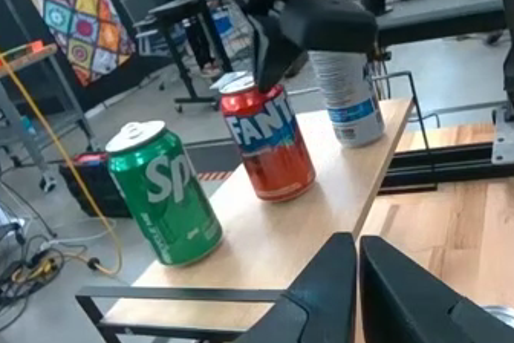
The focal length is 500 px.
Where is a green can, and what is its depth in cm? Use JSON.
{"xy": [162, 192], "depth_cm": 41.0}
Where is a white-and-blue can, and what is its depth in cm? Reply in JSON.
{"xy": [351, 95], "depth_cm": 52.9}
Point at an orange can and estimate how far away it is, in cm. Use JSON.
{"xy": [270, 138], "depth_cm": 47.6}
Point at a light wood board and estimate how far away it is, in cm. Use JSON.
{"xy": [276, 233], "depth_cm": 45.2}
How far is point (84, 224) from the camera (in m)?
3.124
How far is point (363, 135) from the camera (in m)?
0.548
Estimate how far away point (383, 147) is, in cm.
53.7
